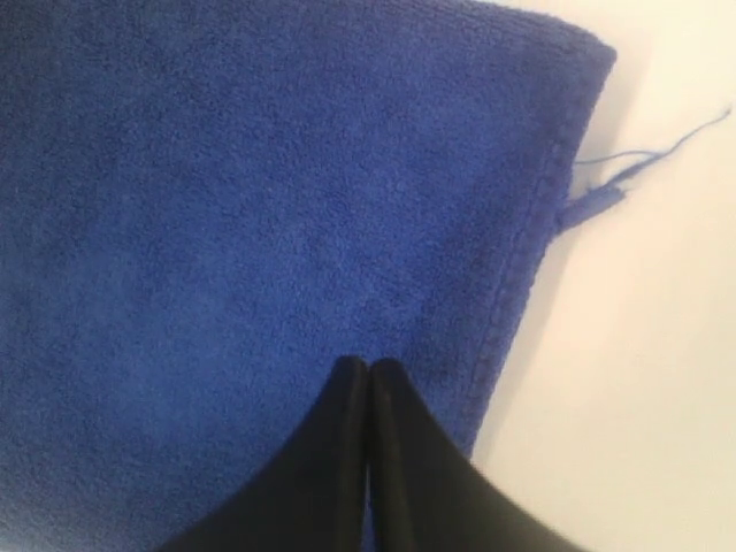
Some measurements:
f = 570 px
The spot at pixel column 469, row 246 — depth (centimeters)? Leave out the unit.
14.0

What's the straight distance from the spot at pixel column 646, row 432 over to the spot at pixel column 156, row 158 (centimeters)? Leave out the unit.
15.0

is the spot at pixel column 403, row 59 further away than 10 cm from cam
yes

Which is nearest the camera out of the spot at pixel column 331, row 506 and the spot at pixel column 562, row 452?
spot at pixel column 331, row 506

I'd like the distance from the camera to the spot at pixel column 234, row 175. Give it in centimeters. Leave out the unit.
15.0

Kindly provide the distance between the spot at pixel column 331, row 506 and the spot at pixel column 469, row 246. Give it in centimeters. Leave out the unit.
8.5

